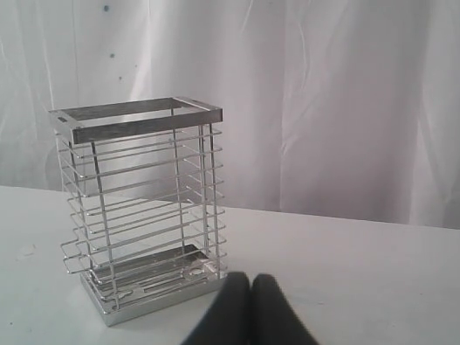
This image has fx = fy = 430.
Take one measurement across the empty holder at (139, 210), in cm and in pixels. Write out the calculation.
True size ≈ 22.9 cm
Edges: (134, 102), (154, 311)
Apparent size = √((154 - 134)² + (311 - 102)²) = 210 px
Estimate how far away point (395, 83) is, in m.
0.65
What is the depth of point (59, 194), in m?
0.81
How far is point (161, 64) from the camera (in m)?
0.72
